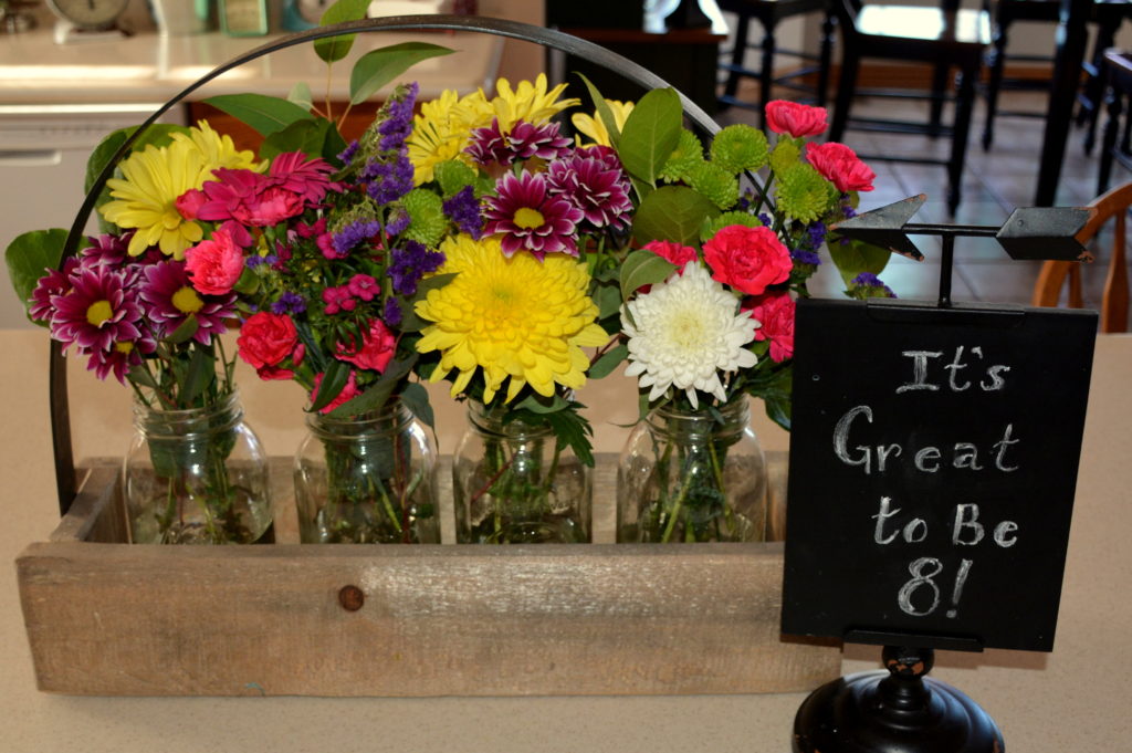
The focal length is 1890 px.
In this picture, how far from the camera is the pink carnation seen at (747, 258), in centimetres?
around 115.1 centimetres
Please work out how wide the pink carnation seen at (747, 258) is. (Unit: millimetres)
around 55 millimetres
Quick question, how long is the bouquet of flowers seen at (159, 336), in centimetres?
around 27.2 centimetres
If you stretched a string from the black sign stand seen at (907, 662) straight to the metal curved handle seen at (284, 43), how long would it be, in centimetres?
around 55.8 centimetres
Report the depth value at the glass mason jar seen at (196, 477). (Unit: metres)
around 1.296 metres
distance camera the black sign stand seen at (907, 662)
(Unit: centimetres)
around 119.6 centimetres
